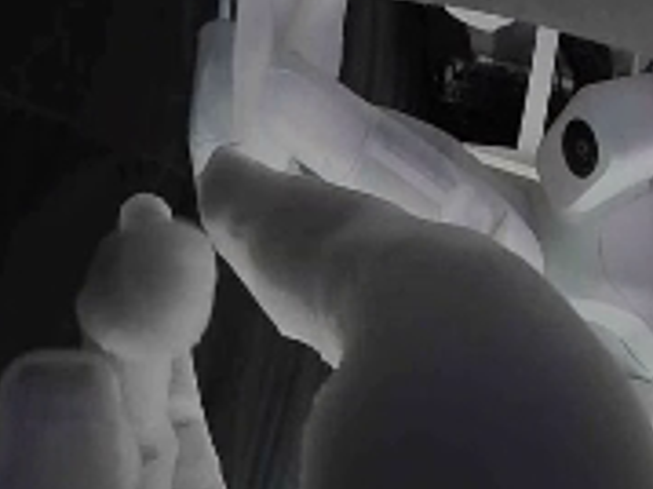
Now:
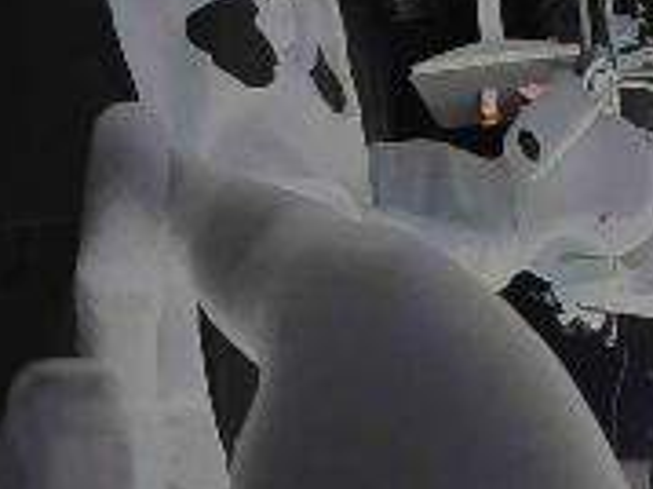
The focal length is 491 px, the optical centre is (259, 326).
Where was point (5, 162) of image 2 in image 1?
[18, 31]
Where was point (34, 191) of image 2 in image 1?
[39, 75]
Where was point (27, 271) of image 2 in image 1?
[6, 152]
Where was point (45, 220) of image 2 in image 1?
[41, 110]
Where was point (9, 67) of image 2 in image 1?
out of view
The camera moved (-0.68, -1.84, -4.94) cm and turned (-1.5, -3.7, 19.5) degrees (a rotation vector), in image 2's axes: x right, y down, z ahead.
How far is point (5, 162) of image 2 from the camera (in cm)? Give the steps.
Same point in image 1: (18, 31)
Lens distortion: too large to triangulate
Estimated depth ≈ 55.4 cm
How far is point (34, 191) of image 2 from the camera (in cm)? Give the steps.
Same point in image 1: (39, 75)
Lens distortion: too large to triangulate
Estimated depth ≈ 59.5 cm
